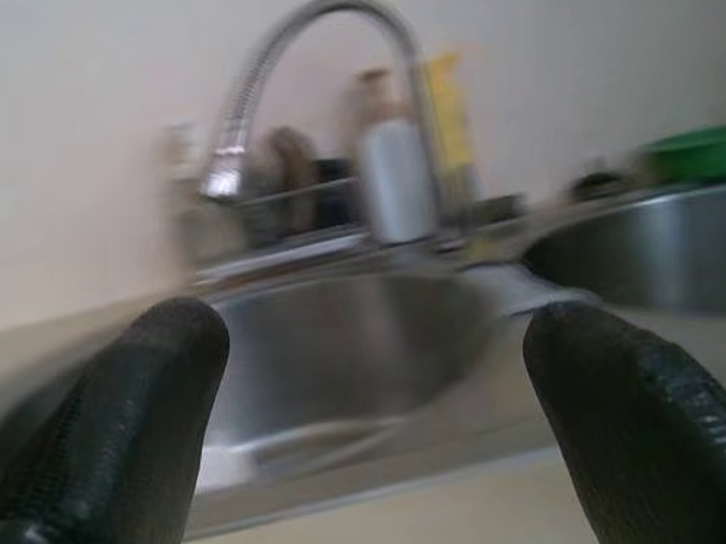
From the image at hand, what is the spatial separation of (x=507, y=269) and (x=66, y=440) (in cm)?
44.6

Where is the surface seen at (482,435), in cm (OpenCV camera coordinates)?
(4.6, 6.4, 23.1)

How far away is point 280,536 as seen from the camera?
193mm

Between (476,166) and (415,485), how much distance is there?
1.763 feet

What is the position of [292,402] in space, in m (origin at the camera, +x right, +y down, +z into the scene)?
(-0.072, 0.133, 0.600)

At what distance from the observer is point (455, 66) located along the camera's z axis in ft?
2.184

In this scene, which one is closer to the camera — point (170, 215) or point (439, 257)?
point (439, 257)

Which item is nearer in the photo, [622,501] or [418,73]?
[622,501]

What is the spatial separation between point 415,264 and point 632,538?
502mm

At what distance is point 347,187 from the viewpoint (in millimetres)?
639

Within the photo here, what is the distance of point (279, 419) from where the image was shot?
1.953 ft

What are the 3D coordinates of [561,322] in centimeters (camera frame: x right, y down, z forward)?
(3.1, 0.8, 9.4)

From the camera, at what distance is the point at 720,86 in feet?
2.642

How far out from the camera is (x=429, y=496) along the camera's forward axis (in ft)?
0.646

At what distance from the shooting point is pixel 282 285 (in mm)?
604

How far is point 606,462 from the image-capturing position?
0.259 ft

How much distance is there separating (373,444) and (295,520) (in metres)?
0.058

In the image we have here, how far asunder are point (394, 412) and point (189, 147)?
352mm

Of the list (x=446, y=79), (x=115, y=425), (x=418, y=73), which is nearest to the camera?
(x=115, y=425)

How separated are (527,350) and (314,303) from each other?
1.632ft

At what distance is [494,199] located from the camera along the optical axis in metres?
0.692

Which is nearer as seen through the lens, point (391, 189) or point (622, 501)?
point (622, 501)

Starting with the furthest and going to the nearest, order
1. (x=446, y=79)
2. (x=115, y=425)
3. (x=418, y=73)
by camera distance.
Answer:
1. (x=446, y=79)
2. (x=418, y=73)
3. (x=115, y=425)
